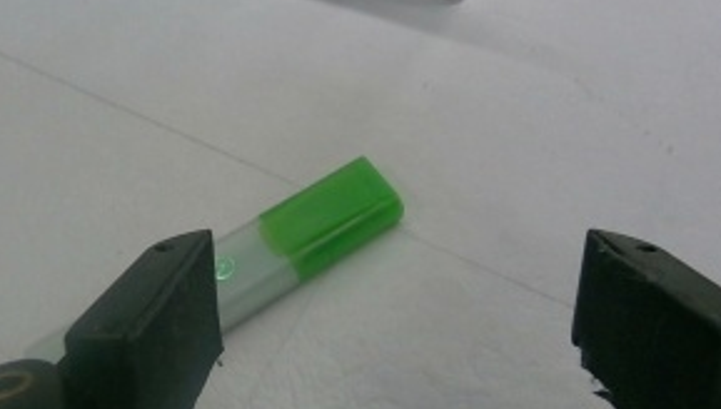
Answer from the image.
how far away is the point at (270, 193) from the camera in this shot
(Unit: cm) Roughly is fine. 19cm
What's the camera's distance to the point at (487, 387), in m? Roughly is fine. 0.15m
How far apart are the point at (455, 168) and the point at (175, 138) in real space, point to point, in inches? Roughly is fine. 4in
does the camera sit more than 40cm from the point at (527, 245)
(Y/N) N
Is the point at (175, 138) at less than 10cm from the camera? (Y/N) N
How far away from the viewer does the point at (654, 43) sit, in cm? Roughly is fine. 22cm
